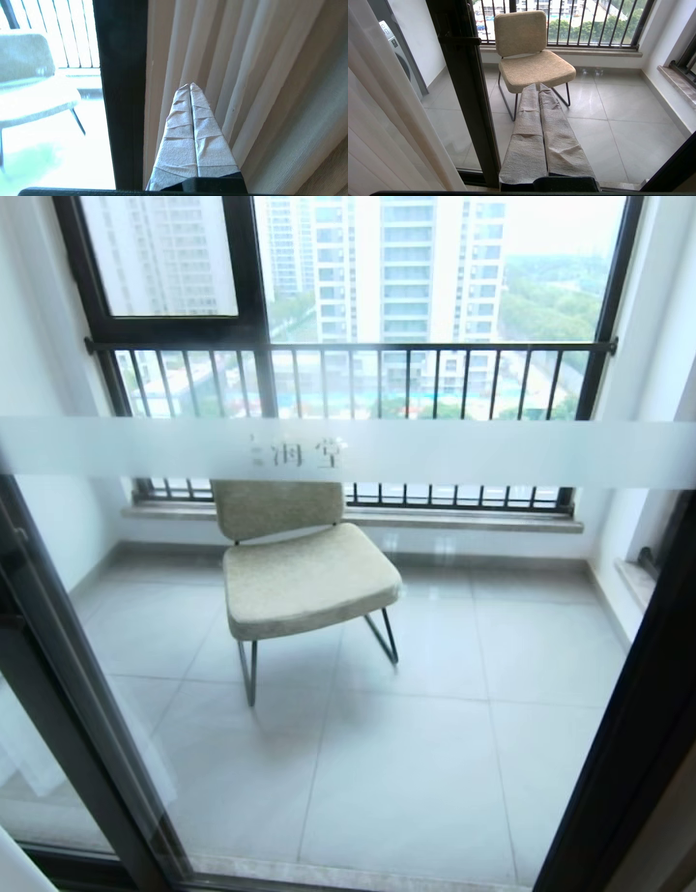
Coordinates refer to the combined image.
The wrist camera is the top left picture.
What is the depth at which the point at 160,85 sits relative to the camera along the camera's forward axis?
14.76 inches

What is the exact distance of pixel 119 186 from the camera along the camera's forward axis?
0.701m

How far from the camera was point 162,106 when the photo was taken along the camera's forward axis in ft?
1.305

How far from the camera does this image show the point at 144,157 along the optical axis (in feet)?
1.989

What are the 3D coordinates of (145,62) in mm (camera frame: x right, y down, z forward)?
(-70, -93, 426)

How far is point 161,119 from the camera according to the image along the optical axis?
42.3 centimetres

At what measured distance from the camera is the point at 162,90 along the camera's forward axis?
37.9 cm

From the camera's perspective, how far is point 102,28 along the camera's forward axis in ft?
1.232

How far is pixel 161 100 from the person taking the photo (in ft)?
1.284

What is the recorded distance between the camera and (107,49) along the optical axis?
399 millimetres
